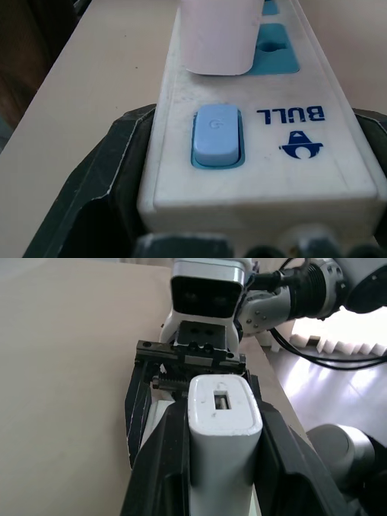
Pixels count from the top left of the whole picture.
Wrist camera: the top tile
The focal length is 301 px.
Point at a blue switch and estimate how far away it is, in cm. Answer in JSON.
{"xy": [216, 136], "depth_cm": 7.2}
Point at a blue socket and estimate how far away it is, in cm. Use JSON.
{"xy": [277, 49], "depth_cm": 10.6}
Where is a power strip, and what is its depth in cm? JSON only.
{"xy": [329, 155], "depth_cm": 7.1}
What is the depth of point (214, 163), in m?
0.07
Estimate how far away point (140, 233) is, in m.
0.07
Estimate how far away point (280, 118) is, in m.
0.08
